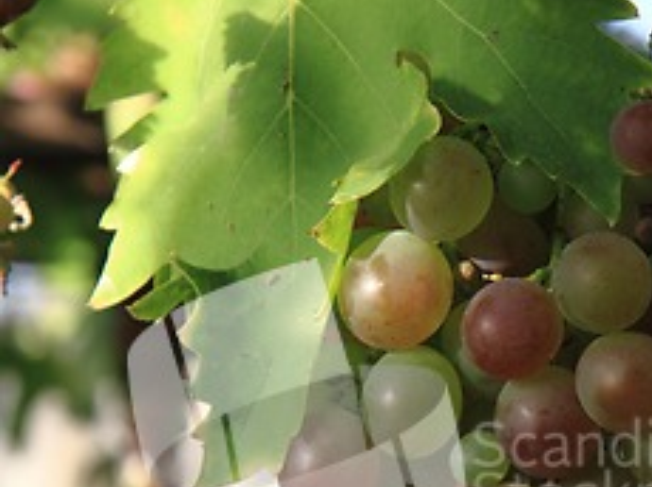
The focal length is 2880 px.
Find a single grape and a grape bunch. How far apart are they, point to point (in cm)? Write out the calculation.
Single grape: pixel (395, 290), depth ≈ 54.9 cm
Grape bunch: pixel (562, 485), depth ≈ 57.2 cm
Difference across the image ≈ 5.0 cm
Depth difference = 57.2 − 54.9 = 2.3 cm
Straight-line distance = √(difference across the image² + depth difference²) = √(5.0² + 2.3²) = 5.5 cm
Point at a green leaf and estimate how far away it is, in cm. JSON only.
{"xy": [259, 363], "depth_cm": 56.4}
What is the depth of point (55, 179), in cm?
162.4
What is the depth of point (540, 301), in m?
0.551
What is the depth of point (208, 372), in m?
0.568
